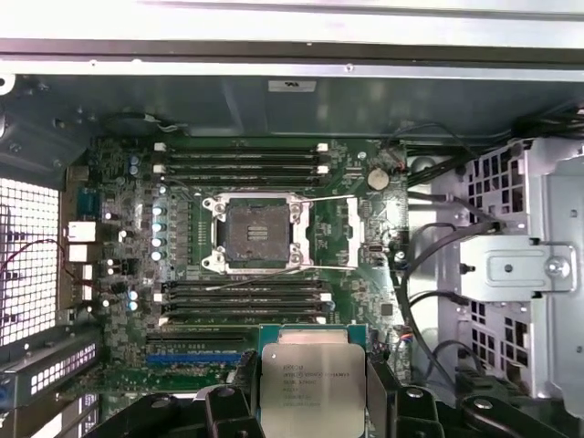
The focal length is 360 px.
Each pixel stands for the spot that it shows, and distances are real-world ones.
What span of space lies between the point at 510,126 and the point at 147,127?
316 millimetres

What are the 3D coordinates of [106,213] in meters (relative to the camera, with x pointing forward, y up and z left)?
(0.335, 0.010, 0.172)

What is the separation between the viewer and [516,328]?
11.11 inches

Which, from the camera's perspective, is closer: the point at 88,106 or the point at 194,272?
the point at 88,106

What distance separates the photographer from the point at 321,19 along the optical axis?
0.642ft

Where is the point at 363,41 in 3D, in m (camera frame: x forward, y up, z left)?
(0.197, 0.100, -0.040)

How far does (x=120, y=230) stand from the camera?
33.4 cm

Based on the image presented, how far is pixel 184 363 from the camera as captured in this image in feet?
1.04

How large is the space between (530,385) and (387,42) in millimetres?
261

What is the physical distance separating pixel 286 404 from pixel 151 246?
233mm

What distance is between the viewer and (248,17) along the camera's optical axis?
0.638ft

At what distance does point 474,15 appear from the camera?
0.20m

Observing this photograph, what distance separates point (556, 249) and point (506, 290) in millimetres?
49

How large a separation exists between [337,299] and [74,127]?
0.26 m

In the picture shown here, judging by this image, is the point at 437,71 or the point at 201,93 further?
the point at 201,93

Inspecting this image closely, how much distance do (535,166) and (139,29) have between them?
0.931 ft

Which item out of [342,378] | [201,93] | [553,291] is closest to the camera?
[342,378]

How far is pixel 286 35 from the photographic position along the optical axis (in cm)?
19.5

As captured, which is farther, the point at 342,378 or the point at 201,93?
the point at 201,93

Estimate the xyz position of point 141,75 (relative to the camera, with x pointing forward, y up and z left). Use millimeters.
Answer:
(195, 81, 81)

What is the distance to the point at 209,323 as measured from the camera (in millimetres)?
332

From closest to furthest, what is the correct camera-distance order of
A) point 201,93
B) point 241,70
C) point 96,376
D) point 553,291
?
point 241,70, point 201,93, point 553,291, point 96,376

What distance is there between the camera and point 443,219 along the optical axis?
1.187ft
